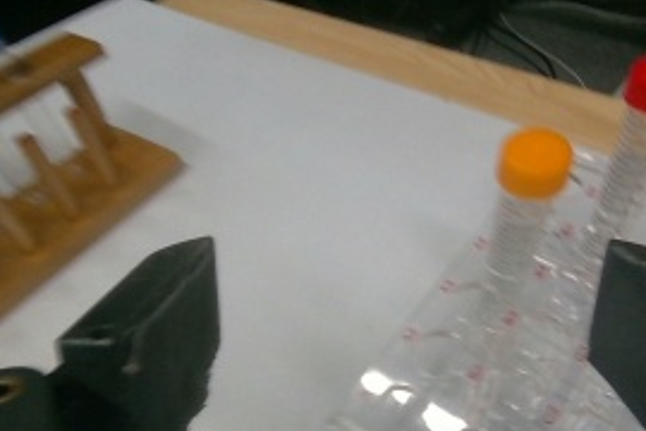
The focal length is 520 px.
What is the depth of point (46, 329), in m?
0.27
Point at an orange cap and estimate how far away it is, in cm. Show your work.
Pixel: (534, 164)
Edges: (498, 164), (570, 164)
Apparent size = 570 - 498 = 72 px
Actual size ≈ 2.0 cm
Distance from the camera = focal length · actual size / apparent size = 520 · 2.0 / 72 = 14.4 cm
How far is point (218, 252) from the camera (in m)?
0.30
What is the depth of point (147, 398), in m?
0.07
